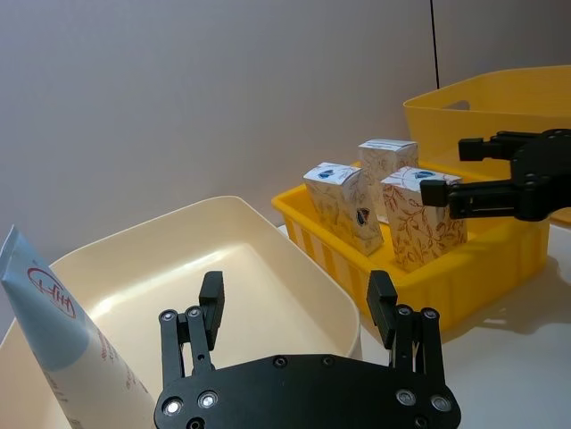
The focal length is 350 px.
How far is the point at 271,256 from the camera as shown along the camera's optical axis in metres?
0.388

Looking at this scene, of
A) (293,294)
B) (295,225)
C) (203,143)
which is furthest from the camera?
(203,143)

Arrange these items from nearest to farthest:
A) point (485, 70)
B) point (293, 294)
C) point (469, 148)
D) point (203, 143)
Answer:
point (469, 148) < point (293, 294) < point (203, 143) < point (485, 70)

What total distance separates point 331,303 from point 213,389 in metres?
0.155

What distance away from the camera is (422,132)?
49.5 cm

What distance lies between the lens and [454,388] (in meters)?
0.237

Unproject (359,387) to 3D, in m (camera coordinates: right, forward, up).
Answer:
(0.024, 0.114, -0.056)

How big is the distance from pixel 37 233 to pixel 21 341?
0.151 m

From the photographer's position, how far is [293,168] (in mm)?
515

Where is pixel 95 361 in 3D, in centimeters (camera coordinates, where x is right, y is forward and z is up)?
(-10.8, 19.9, -8.3)

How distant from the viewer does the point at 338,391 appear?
0.372ft

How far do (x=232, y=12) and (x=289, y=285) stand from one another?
0.328 m

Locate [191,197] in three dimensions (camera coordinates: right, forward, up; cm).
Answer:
(-12.5, 47.0, 2.4)

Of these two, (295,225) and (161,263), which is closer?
(295,225)

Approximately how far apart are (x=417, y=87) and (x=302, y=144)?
0.218 m

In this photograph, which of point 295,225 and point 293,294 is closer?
point 293,294

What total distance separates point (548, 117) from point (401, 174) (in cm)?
14.9

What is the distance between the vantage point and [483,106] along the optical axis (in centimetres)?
57.7

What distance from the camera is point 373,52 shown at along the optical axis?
508 millimetres

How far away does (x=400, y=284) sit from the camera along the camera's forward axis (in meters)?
0.235

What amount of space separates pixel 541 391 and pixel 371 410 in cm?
18.7

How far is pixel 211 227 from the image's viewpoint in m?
0.477

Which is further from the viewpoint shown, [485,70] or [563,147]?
[485,70]
